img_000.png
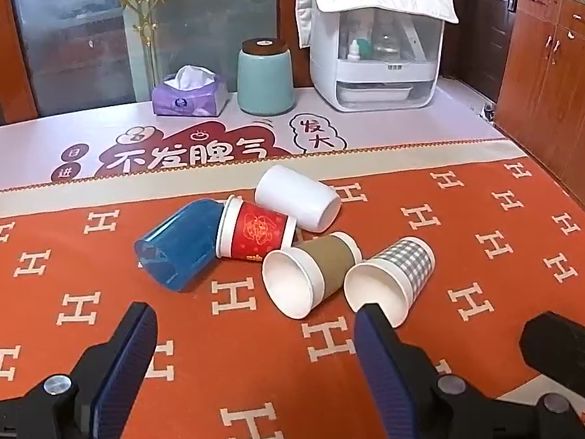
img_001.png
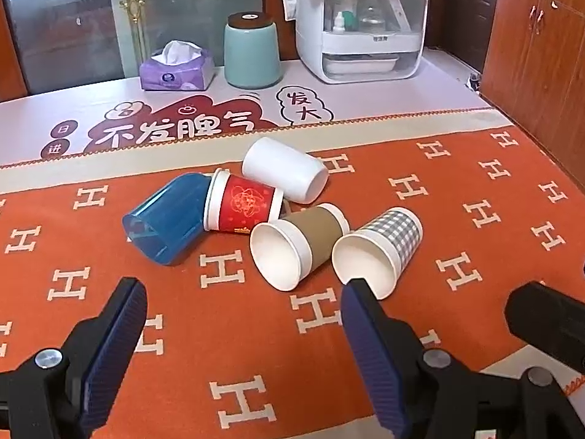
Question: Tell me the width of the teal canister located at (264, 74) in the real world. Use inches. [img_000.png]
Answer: 4.2 inches

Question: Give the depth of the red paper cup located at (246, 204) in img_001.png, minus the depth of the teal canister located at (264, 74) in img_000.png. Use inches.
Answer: -11.5 inches

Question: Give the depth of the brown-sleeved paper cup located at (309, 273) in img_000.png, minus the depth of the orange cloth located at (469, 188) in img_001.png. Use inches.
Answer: -5.5 inches

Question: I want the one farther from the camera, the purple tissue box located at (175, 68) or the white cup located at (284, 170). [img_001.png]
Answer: the purple tissue box

